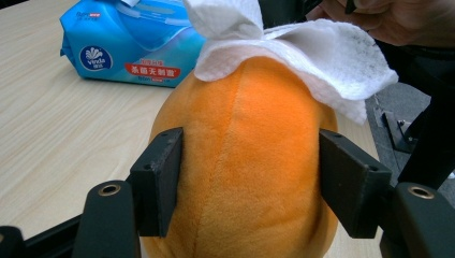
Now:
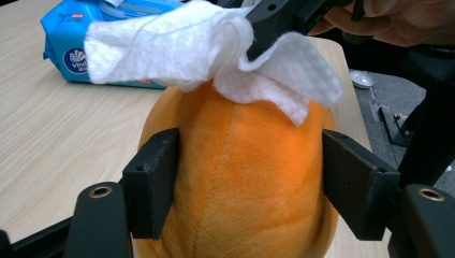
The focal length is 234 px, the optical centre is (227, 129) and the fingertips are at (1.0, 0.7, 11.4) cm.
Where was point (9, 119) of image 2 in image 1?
[26, 113]
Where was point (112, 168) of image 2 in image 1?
[125, 161]
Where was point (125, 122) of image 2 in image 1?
[137, 117]
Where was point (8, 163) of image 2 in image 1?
[27, 154]
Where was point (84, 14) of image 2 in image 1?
[101, 13]
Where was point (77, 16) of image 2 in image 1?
[94, 15]
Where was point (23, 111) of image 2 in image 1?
[39, 105]
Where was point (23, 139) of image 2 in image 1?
[40, 131]
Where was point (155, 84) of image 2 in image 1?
[166, 82]
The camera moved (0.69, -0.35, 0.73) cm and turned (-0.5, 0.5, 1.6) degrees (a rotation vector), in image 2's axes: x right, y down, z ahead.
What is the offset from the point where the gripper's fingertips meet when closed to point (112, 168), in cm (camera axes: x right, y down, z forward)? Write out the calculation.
In image 1: (125, 161)
Lens distortion: small
Corrected for the turn = (125, 161) rotated by (0.5, -0.5, -1.6) degrees = (124, 162)
Shift in x = 124 - 112 = 12 px
Pixels from centre = 124 - 227 = -103 px
Depth = (focal length × move right - pixels from centre × move ahead) / shift = (234 × 0.69 - (-103) × 0.73) / 12 = (161.46 - (-75.19)) / 12 = 236.65 / 12 = 19.7 cm
Right of the camera = (x - centre x) × depth / focal length = (112 - 227) × 19.7 / 234 = -9.7 cm
Down from the camera = (y - centre y) × depth / focal length = (168 - 129) × 19.7 / 234 = 3.3 cm
Offset = (right, down, depth) - fingertips = (-9.7, 3.3, 19.7) - (1.0, 0.7, 11.4) = (-10.7, 2.6, 8.3) cm
Would closing now pinch that exact spot? no
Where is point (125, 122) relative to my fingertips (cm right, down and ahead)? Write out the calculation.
In image 1: (137, 117)
Lens distortion: small
Corrected for the turn = (137, 117) rotated by (0.5, -0.5, -1.6) degrees = (134, 117)
Shift in x = 134 - 125 = 9 px, too small to triangulate
Depth by eye ≈ 23.0 cm
Right of the camera = (x - centre x) × depth / focal length = (125 - 227) × 23.0 / 234 = -10.0 cm
Down from the camera = (y - centre y) × depth / focal length = (122 - 129) × 23.0 / 234 = -0.7 cm
Offset = (right, down, depth) - fingertips = (-10.0, -0.7, 23.0) - (1.0, 0.7, 11.4) = (-11.0, -1.4, 11.6) cm
Would closing now pinch that exact spot? no
